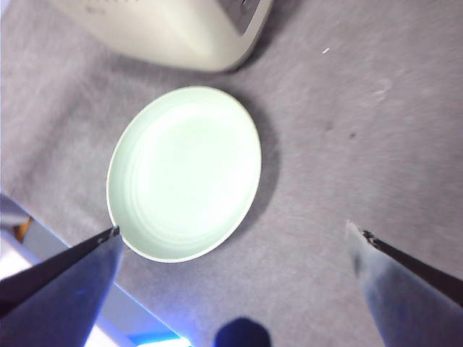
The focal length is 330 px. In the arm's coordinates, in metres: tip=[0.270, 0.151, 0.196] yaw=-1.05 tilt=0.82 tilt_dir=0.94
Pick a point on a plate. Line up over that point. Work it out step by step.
Plate: at (184, 174)
Going straight down, the gripper lands at: (315, 268)
Gap right in the picture ≈ -0.142 m
Gap up in the picture ≈ 0.107 m
Picture right, in the arm's axes = (cos(yaw), sin(yaw)) = (cos(-1.05), sin(-1.05)) = (0.498, -0.867)
Picture up, in the arm's axes = (-sin(yaw), cos(yaw)) = (0.867, 0.498)
Move = gap right * picture right + gap up * picture up = -0.142 * (0.498, -0.867) + 0.107 * (0.867, 0.498) = (0.022, 0.176) m
Goal = tip + move = (0.270, 0.151) + (0.022, 0.176) = (0.292, 0.327) m
Length of the move = sqrt(0.022^2 + 0.176^2) = 0.177 m
Lined up before the move (within 0.02 m)? 0.177 >= 0.02, so no
